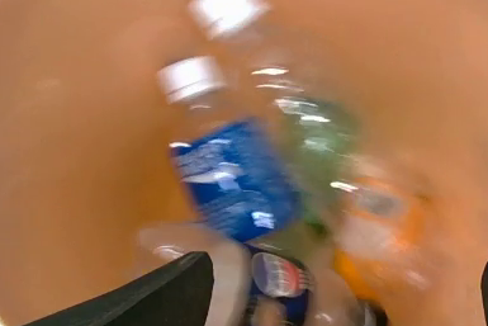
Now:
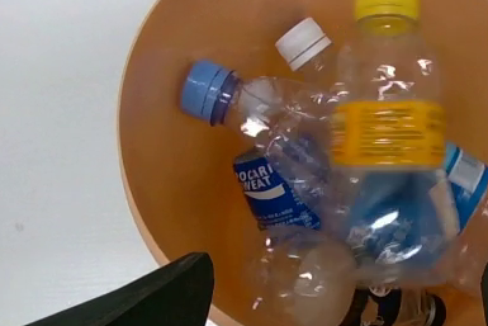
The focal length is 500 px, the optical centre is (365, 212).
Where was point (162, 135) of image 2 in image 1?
[45, 140]
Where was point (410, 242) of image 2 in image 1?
moved
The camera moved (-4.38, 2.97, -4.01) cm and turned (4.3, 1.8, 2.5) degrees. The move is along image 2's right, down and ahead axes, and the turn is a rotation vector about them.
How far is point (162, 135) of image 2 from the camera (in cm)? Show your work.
Match in image 1: (45, 140)
Lens distortion: small
Corrected for the turn = (45, 140) rotated by (-4.3, -1.8, -2.5) degrees = (23, 191)
Shift in x = 23 - 162 = -139 px
Pixels from centre = 23 - 365 = -342 px
Depth = (focal length × move right - pixels from centre × move ahead) / shift = (500 × (-4.38) - (-342) × (-4.01)) / (-139) = (-2190 - 1371.42) / (-139) = -3561.42 / (-139) = 25.6 cm
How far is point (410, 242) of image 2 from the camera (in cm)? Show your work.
Match in image 1: it moved, so can't triangulate
Depth by eye ≈ 25.1 cm
